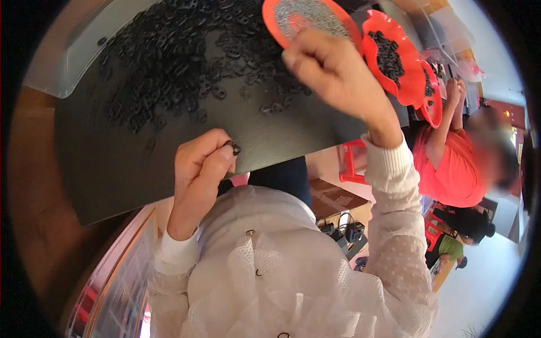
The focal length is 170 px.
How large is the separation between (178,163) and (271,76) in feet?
0.570

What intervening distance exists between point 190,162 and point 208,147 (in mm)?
22

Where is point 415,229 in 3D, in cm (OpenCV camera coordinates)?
(22.1, 8.7, 18.5)

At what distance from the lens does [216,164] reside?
150mm

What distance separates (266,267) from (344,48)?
24.6 centimetres

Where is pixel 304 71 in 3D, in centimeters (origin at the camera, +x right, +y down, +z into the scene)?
(3.0, -9.1, 13.6)

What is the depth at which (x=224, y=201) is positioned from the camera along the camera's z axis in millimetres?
359

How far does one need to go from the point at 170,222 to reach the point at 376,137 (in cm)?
27.0

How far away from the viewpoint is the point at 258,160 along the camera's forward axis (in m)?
0.248

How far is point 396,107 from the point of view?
31.5 centimetres

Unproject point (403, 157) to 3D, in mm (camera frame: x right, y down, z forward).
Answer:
(174, -20, 179)

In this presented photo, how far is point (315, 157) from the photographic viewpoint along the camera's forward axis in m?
1.144

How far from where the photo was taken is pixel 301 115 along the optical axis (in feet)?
0.820

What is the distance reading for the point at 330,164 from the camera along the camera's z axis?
1.148 metres

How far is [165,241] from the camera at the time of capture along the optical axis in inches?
7.37

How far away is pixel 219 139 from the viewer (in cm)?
16.1
